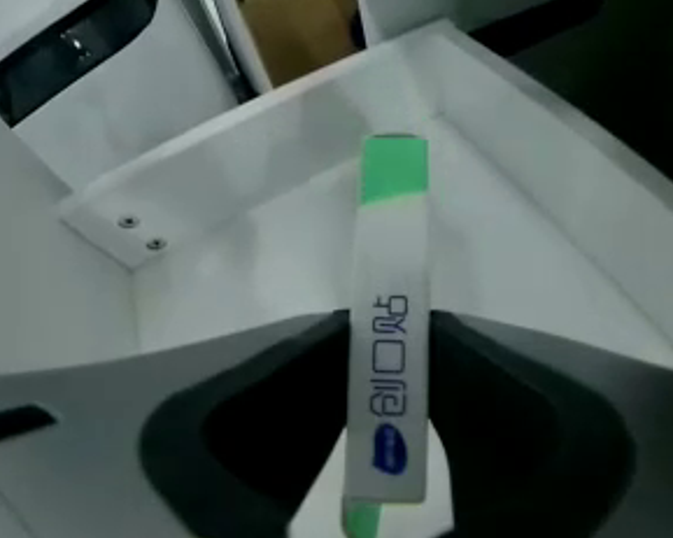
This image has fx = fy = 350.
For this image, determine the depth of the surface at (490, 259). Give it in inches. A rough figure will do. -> 9 inches
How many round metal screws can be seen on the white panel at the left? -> Two screws
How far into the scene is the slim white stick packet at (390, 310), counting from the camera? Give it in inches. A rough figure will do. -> 4 inches
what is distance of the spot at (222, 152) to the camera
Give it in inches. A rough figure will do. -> 9 inches
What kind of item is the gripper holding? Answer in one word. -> Box
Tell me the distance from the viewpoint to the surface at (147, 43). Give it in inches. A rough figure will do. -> 20 inches
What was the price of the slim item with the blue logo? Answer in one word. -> Unknown
